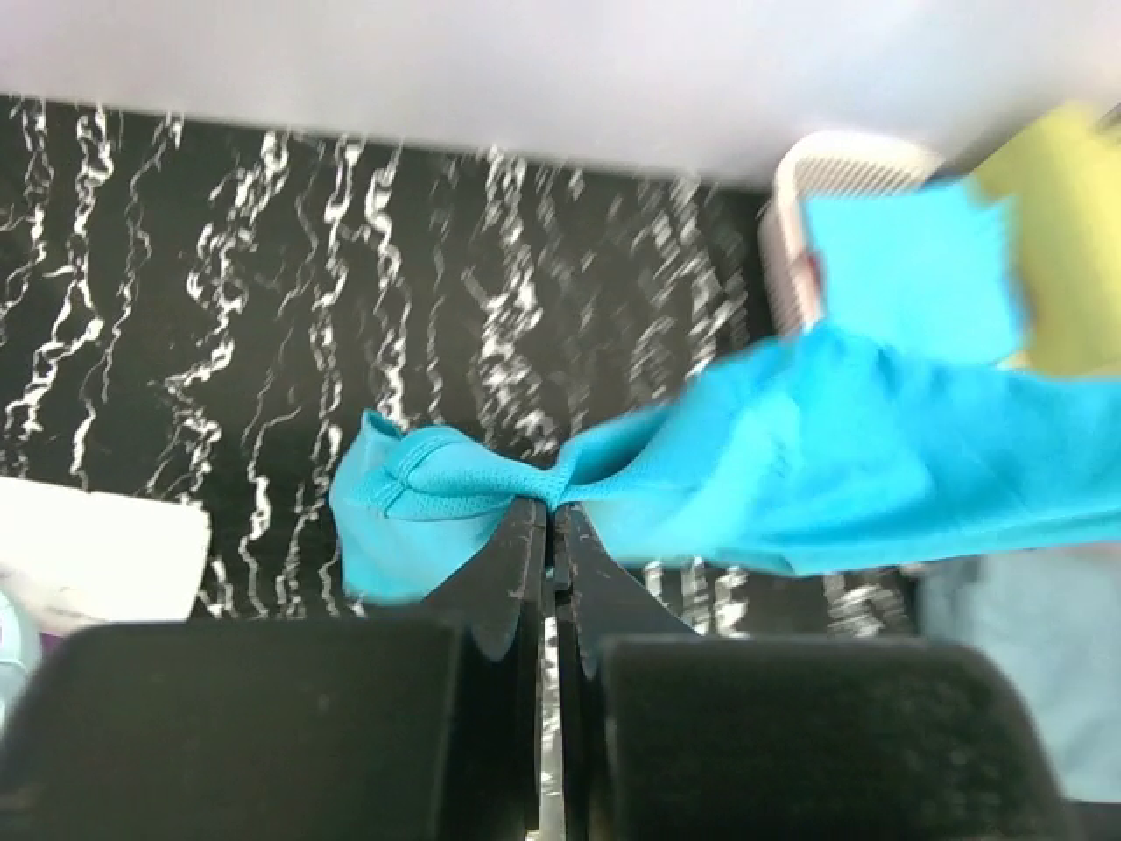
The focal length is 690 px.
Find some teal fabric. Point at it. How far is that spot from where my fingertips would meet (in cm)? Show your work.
Where the fingertips would meet: pixel (554, 515), depth ≈ 14.9 cm
Teal fabric: pixel (916, 275), depth ≈ 70.5 cm
Forward = object depth - fingertip depth = 70.5 - 14.9 = 55.6 cm
Right of the fingertips ≈ 37.0 cm
Down from the fingertips ≈ -17.6 cm
Straight-line distance = sqrt(forward^2 + right^2 + down^2) = sqrt(55.6^2 + 37.0^2 + (-17.6)^2) = 69.1 cm
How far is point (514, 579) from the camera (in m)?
0.10
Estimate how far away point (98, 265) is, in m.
0.60
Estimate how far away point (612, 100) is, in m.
0.69
